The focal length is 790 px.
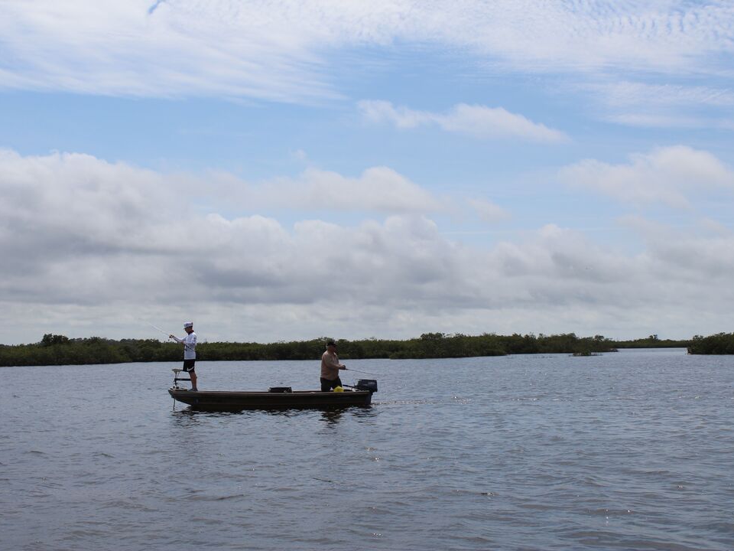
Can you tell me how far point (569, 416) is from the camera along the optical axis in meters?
28.3

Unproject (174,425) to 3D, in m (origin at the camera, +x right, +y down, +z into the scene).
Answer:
(-6.48, 5.04, 26.30)

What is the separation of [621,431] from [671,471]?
702 centimetres

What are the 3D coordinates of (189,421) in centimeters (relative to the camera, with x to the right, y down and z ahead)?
(-616, 507, 2718)

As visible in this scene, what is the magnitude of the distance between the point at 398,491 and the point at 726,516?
5.58 metres

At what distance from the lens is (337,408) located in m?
29.7

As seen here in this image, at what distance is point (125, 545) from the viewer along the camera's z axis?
11337mm

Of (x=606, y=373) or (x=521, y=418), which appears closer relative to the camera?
(x=521, y=418)

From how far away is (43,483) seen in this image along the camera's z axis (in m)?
16.0

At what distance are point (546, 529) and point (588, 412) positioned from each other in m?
18.6

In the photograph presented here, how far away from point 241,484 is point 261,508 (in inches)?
89.0

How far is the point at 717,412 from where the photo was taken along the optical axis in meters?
29.5

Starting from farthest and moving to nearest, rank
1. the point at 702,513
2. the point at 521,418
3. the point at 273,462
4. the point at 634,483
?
the point at 521,418, the point at 273,462, the point at 634,483, the point at 702,513

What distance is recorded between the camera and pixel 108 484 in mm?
15729

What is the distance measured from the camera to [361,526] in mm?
12297

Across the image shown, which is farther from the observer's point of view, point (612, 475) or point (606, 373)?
point (606, 373)

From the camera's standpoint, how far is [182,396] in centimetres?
2916

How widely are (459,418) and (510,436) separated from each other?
5.51m

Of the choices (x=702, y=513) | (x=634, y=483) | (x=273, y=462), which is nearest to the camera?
(x=702, y=513)

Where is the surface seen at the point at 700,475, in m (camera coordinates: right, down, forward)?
(6.79, 4.08, 16.14)

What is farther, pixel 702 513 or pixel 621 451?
pixel 621 451

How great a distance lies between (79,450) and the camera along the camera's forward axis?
20.7 metres

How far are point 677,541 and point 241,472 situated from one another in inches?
359
